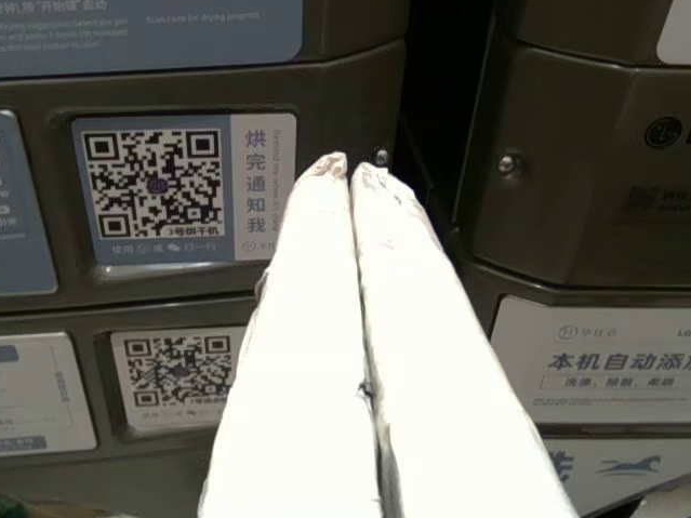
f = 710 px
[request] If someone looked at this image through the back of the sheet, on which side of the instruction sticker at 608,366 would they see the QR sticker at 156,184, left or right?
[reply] right
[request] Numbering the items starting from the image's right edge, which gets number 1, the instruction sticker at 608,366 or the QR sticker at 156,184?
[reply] the instruction sticker
